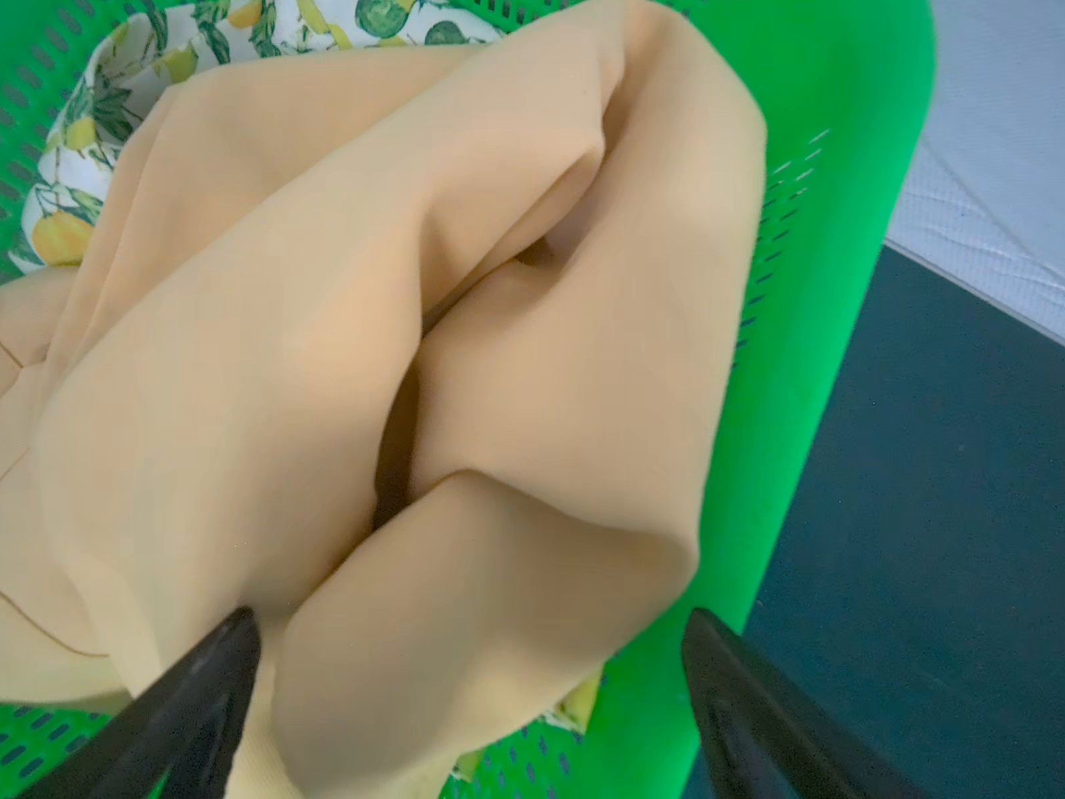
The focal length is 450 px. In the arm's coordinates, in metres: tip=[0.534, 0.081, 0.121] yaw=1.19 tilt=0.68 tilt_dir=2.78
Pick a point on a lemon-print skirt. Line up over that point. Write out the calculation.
Lemon-print skirt: pixel (70, 200)
Going straight down, the gripper lands at: (469, 567)
Offset right in the image ~ -0.129 m
Offset up in the image ~ 0.118 m
Image right, in the arm's axes = (cos(yaw), sin(yaw)) = (cos(1.19), sin(1.19)) = (0.372, 0.928)
Image up, in the arm's axes = (-sin(yaw), cos(yaw)) = (-0.928, 0.372)
Move = offset right * image right + offset up * image up = -0.129 * (0.372, 0.928) + 0.118 * (-0.928, 0.372) = (-0.157, -0.076) m
Target = tip + move = (0.534, 0.081) + (-0.157, -0.076) = (0.377, 0.005) m
Distance to move = sqrt((-0.157)**2 + (-0.076)**2) = 0.174 m
Lined up before moving (within 0.02 m)? 0.174 >= 0.02, so no
